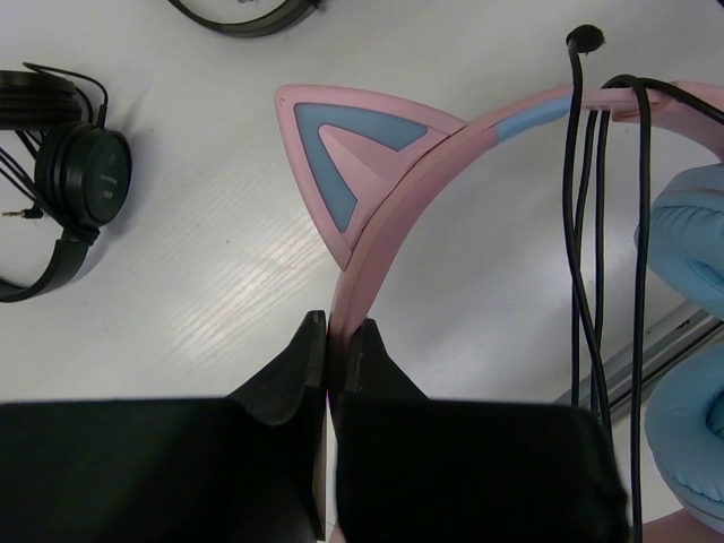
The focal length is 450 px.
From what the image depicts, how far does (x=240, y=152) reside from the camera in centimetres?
32.9

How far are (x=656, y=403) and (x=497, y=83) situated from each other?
0.245 metres

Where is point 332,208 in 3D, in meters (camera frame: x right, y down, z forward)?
(-0.008, -0.019, 0.125)

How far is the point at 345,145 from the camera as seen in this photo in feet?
0.401

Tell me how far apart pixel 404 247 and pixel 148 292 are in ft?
0.655

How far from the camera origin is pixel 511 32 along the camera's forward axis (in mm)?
321

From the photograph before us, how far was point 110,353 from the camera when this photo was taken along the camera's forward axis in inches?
13.65

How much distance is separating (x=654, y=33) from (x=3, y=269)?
519 millimetres

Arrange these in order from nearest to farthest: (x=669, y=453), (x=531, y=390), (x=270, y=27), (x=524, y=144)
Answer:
(x=669, y=453) → (x=270, y=27) → (x=524, y=144) → (x=531, y=390)

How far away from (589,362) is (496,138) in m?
0.295

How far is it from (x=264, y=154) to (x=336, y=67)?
0.271 ft

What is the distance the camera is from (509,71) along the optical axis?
1.063 feet

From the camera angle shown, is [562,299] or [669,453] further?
[562,299]

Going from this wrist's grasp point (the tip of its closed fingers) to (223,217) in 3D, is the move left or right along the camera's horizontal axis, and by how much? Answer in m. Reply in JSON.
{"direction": "left", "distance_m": 0.099}

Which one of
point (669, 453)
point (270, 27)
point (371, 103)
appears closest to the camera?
point (371, 103)

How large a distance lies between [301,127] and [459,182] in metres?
0.233

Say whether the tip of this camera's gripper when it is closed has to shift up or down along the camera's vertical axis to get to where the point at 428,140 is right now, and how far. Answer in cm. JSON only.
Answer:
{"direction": "up", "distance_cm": 5.4}

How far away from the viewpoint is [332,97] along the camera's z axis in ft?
0.395

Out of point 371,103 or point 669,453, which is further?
point 669,453

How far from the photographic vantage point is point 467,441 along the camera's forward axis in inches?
1.28

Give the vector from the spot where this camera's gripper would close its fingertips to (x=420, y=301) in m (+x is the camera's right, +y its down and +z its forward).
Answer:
(0.051, 0.003, 0.195)

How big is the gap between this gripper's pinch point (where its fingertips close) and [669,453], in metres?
0.130

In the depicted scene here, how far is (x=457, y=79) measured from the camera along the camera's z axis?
1.064 feet

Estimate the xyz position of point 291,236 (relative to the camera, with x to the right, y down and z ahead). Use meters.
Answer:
(-0.054, -0.029, 0.337)

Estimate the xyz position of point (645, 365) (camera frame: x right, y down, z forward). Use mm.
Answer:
(229, 73, 355)

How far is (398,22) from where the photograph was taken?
31.9 cm

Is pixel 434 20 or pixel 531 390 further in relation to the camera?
pixel 531 390
